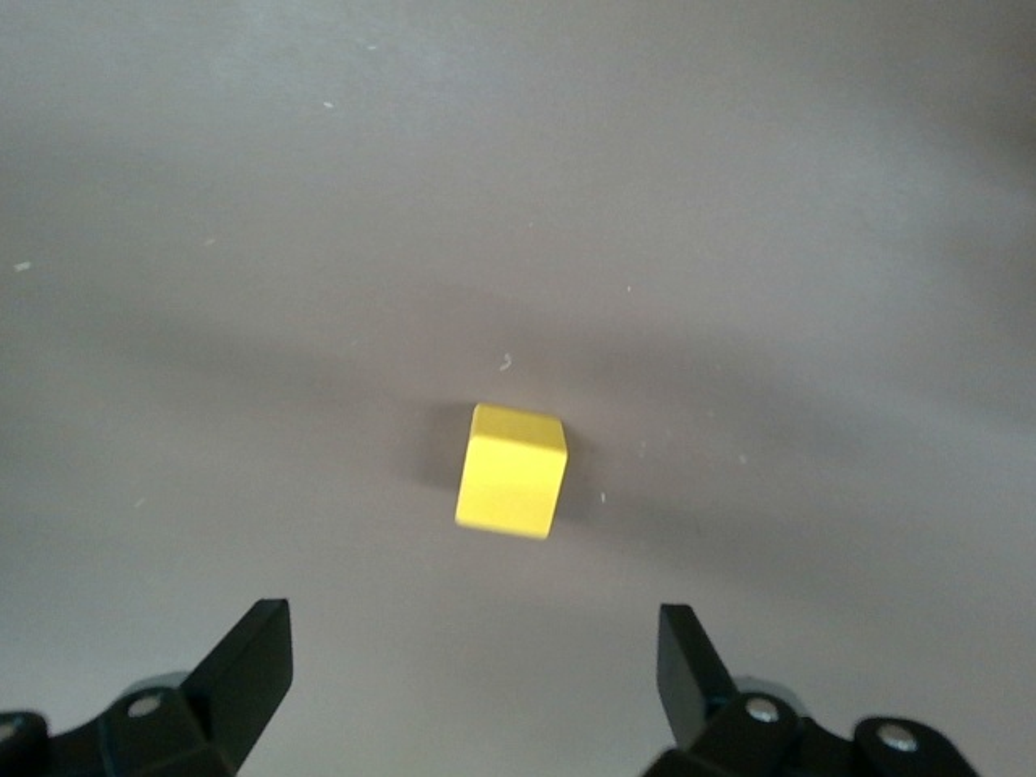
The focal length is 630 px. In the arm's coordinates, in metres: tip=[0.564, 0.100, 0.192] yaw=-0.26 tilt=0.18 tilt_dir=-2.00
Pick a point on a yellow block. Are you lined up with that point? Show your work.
Yellow block: pixel (515, 460)
Spot straight below the gripper: (509, 396)
Offset right in the picture: about 0.005 m
Offset up in the picture: about -0.017 m
Picture right, in the arm's axes = (cos(yaw), sin(yaw)) = (cos(-0.26), sin(-0.26)) = (0.966, -0.257)
Picture up, in the arm's axes = (-sin(yaw), cos(yaw)) = (0.257, 0.966)
Move = offset right * picture right + offset up * picture up = 0.005 * (0.966, -0.257) + (-0.017) * (0.257, 0.966) = (0.000, -0.018) m
Goal = tip + move = (0.564, 0.100) + (0.000, -0.018) = (0.564, 0.082) m
Length of the move = sqrt(0.000^2 + (-0.018)^2) = 0.018 m
Lined up (within 0.02 m)? 0.018 < 0.02, so yes
